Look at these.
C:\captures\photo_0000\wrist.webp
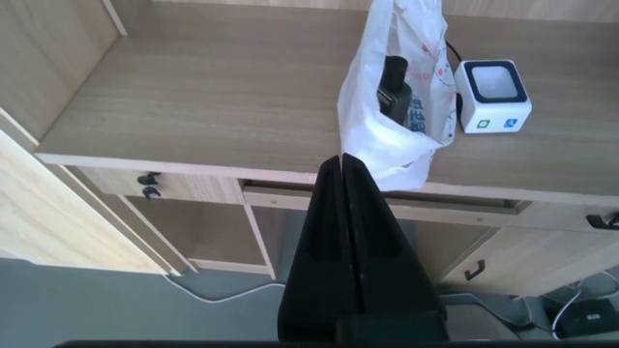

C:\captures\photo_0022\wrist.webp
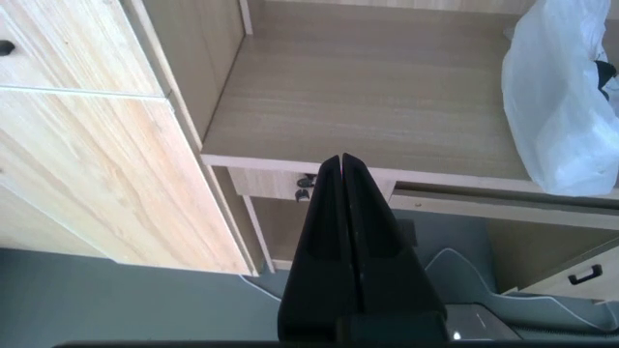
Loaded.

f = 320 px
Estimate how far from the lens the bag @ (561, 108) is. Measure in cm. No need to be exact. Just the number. 41
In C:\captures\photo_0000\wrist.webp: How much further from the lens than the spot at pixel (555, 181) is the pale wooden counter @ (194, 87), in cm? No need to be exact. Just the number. 11
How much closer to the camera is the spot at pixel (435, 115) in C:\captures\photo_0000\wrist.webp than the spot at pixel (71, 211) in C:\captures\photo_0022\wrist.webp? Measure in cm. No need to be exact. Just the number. 23
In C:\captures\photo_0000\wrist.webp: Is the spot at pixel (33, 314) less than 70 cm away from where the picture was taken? no
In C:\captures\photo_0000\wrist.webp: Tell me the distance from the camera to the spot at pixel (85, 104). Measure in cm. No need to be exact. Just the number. 57
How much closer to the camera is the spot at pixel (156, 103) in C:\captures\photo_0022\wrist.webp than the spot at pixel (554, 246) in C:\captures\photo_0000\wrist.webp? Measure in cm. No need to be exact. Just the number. 25
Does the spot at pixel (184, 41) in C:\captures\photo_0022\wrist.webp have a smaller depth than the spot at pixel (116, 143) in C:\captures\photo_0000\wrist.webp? yes
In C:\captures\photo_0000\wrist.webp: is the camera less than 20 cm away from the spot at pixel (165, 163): no
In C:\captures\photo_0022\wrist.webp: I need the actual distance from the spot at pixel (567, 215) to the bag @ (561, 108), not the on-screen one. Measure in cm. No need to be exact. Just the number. 26
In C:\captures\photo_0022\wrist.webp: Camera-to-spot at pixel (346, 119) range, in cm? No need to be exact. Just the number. 54
